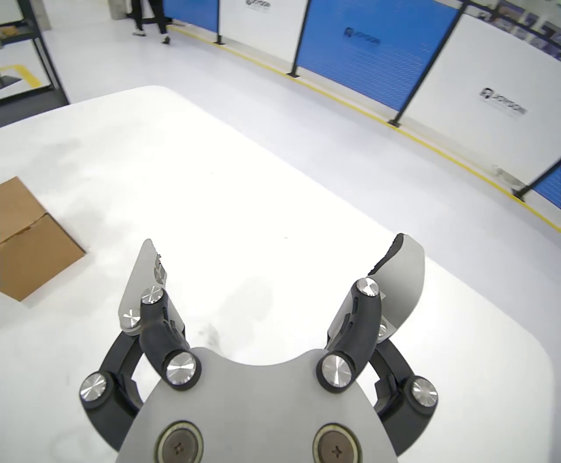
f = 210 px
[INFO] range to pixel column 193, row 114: 0.49 m
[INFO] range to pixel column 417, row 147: 2.03 m
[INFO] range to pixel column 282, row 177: 0.40 m
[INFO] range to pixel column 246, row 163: 0.41 m
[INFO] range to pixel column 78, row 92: 1.74 m
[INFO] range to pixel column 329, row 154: 1.71 m
